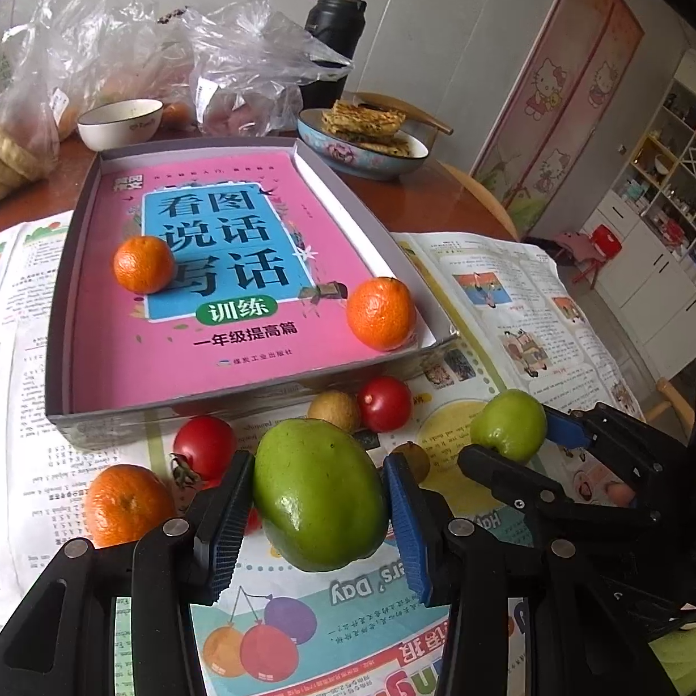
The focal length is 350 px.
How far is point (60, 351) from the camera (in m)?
0.15
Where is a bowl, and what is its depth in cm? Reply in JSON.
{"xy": [347, 157], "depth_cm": 35.6}
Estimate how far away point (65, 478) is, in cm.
13.7
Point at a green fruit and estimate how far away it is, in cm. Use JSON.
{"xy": [318, 495], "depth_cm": 9.5}
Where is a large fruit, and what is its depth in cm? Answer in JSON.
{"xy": [126, 500], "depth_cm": 11.4}
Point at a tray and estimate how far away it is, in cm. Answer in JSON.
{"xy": [271, 242], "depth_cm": 25.4}
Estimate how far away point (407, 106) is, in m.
0.99
